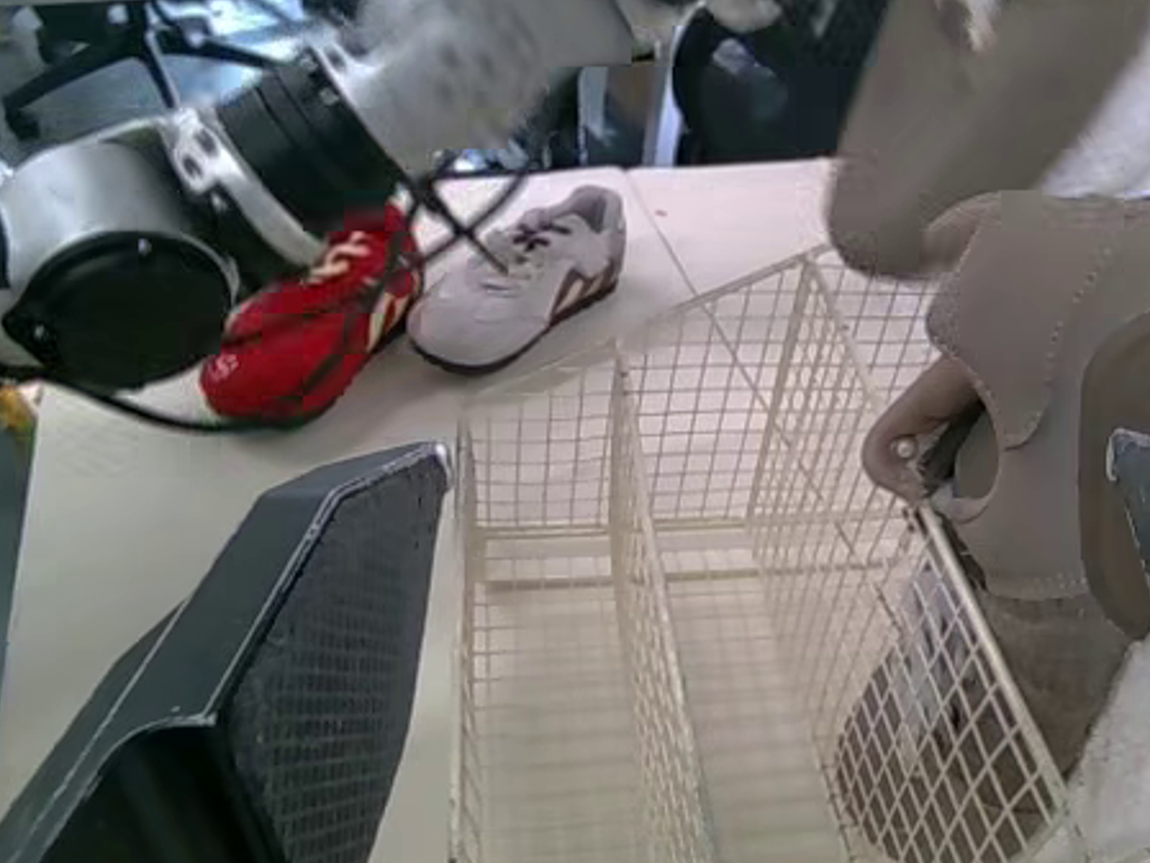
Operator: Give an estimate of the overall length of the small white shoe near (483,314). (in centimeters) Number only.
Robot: 15.8
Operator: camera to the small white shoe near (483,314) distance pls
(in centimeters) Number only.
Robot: 57.7
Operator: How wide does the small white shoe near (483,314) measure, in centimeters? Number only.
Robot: 7.3
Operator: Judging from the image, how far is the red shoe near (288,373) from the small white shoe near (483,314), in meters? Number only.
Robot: 0.111
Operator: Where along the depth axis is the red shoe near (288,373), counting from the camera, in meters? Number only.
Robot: 0.528
